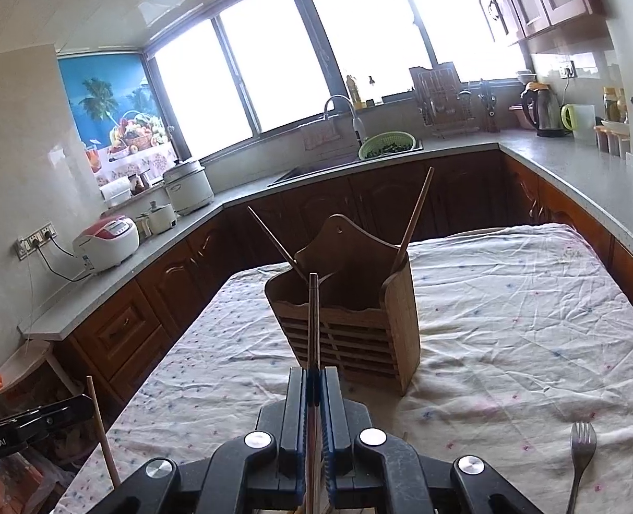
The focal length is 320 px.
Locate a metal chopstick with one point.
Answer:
(313, 321)

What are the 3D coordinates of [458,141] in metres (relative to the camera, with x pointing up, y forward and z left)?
(0.561, 1.356, -0.668)

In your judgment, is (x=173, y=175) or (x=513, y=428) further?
(x=173, y=175)

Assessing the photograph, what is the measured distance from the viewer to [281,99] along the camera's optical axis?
2096 mm

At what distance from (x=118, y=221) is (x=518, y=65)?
7.968 feet

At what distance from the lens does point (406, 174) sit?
53.77 inches

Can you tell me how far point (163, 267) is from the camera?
1267 millimetres

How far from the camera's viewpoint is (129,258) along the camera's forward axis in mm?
1292

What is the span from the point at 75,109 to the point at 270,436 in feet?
7.515

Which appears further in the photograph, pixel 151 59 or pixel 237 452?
pixel 151 59

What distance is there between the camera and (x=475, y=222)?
135.1cm

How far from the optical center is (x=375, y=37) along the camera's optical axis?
171.6 cm

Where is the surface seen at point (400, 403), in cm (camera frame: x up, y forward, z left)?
(-15.4, 30.9, -9.1)

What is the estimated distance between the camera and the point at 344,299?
330 millimetres

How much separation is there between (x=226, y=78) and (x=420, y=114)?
142.4 centimetres

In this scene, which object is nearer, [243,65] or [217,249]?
[217,249]

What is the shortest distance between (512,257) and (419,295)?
0.622 feet

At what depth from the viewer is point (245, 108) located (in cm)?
215.8
